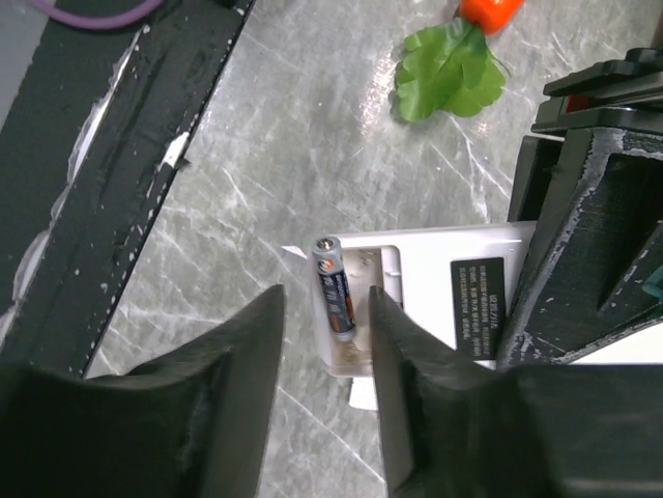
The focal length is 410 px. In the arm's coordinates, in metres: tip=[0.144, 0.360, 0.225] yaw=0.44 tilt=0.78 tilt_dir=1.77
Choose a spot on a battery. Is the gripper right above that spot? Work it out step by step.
Battery: at (325, 251)
Going straight down, the gripper lands at: (324, 297)
Offset right in the picture ≈ -0.001 m
Offset up in the picture ≈ 0.018 m
Picture right, in the arm's axes = (cos(yaw), sin(yaw)) = (cos(0.44), sin(0.44)) = (0.905, 0.426)
Picture up, in the arm's axes = (-sin(yaw), cos(yaw)) = (-0.426, 0.905)
Move = offset right * picture right + offset up * picture up = -0.001 * (0.905, 0.426) + 0.018 * (-0.426, 0.905) = (-0.009, 0.016) m
Goal = tip + move = (0.144, 0.360) + (-0.009, 0.016) = (0.135, 0.376) m
Length of the move = sqrt((-0.009)^2 + 0.016^2) = 0.018 m
Lined up (within 0.02 m)? 0.018 < 0.02, so yes
